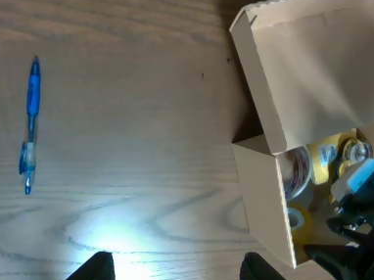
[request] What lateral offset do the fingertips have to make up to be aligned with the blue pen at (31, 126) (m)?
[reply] Close to 0.153m to the left.
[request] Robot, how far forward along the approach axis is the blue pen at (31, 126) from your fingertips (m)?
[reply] I'd say 0.248m.
